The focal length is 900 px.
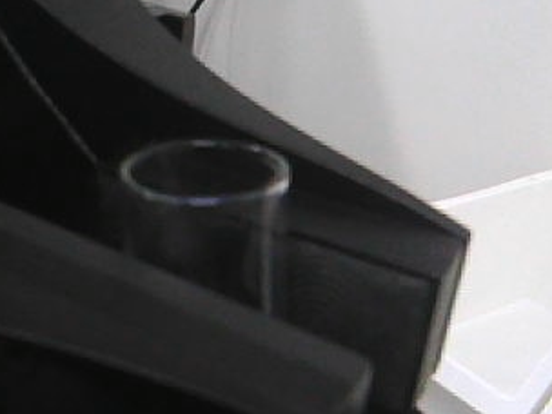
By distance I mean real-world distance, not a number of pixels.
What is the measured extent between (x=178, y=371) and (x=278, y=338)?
1.2 centimetres

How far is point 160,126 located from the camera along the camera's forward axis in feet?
0.43

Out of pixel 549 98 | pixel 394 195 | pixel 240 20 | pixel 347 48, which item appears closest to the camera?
pixel 394 195

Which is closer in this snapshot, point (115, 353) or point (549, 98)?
point (115, 353)

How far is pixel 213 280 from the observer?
0.332 ft

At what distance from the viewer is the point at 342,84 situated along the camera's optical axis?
0.91 meters

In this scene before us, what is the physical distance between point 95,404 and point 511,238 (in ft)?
2.09

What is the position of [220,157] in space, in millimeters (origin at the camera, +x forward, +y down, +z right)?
(109, -6, -7)

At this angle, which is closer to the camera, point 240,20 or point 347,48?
point 347,48

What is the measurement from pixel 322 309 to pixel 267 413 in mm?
42

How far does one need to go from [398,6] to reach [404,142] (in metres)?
0.13

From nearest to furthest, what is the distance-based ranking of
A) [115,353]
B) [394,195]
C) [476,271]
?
[115,353], [394,195], [476,271]

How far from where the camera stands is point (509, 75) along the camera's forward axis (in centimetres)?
75.7

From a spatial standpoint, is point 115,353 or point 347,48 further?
point 347,48

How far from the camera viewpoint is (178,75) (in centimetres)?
13.2

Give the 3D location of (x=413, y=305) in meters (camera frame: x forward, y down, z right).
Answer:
(0.112, 0.012, 0.017)

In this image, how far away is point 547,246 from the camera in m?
0.71

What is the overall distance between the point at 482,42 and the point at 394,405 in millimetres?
697

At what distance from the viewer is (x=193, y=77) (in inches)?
5.20

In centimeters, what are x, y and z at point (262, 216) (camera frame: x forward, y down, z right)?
(10.2, 0.1, -0.2)

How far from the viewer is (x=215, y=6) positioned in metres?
1.04

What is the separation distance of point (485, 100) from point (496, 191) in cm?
12.6

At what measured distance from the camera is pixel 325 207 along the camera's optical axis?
0.400ft
